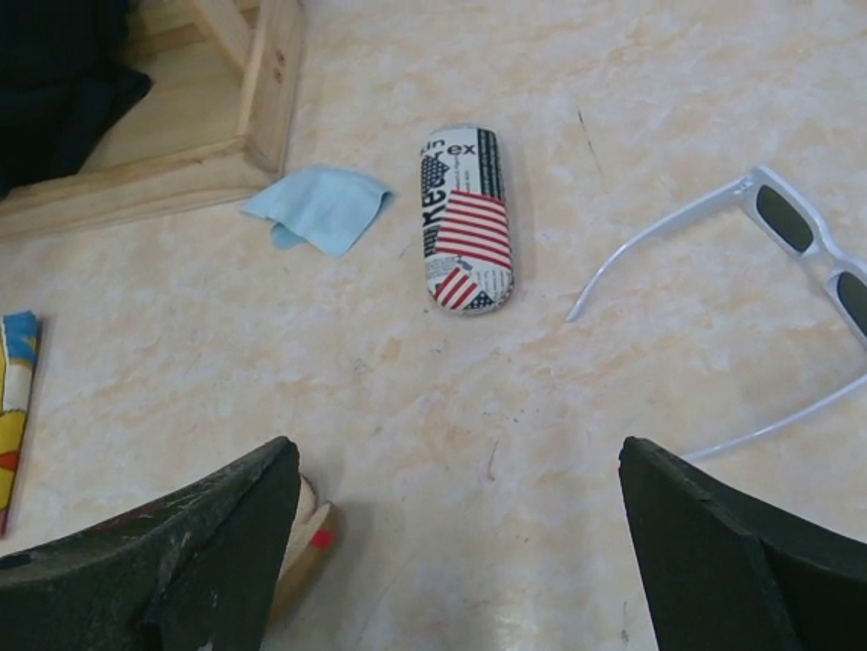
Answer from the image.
If the gripper were to line up with the light-blue cloth located at 321,205, would it shift left or right? Left.
Is the light-blue cloth located at 321,205 still farther away than 17 centimeters along the line the tool tip is pointing? Yes.
